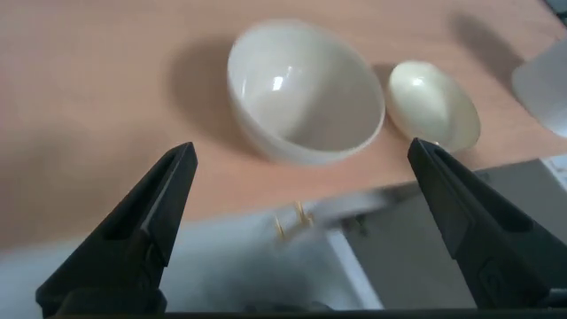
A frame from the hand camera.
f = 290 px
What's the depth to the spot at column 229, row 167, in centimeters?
23
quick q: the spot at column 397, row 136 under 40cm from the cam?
yep
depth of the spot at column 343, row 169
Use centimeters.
27
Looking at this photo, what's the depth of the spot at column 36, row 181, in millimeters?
177
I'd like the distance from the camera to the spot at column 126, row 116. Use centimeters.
22
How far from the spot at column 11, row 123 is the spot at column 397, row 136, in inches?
13
